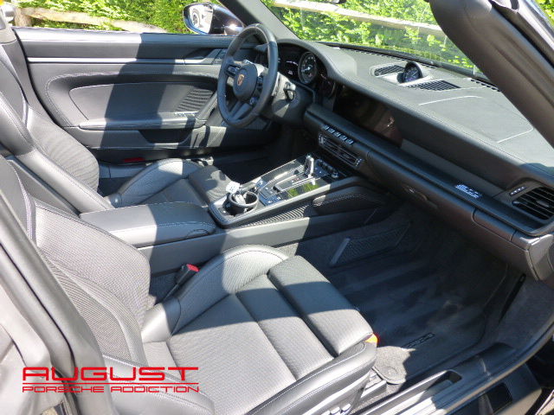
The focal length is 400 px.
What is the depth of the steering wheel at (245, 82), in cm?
141.4
